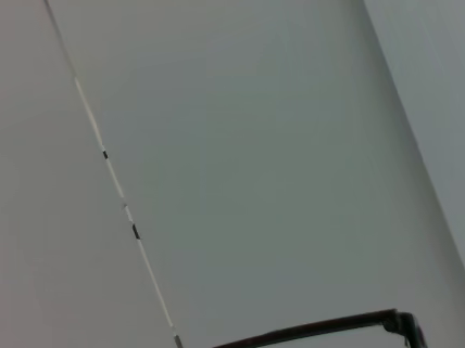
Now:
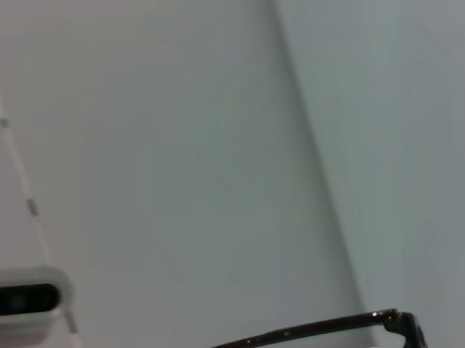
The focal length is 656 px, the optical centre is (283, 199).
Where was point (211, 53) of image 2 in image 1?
[305, 79]
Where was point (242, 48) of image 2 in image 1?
[337, 70]
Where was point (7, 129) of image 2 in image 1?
[109, 171]
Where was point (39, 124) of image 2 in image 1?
[140, 163]
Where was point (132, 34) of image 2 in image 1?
[225, 66]
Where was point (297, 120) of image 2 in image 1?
[398, 141]
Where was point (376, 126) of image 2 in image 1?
out of view
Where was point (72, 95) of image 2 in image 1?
[170, 133]
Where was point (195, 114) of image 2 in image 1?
[291, 142]
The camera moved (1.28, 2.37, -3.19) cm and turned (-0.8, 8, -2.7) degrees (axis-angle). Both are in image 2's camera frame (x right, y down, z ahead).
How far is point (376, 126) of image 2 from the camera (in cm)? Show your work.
Same point in image 1: out of view, so can't triangulate
Depth by eye ≈ 78.9 cm
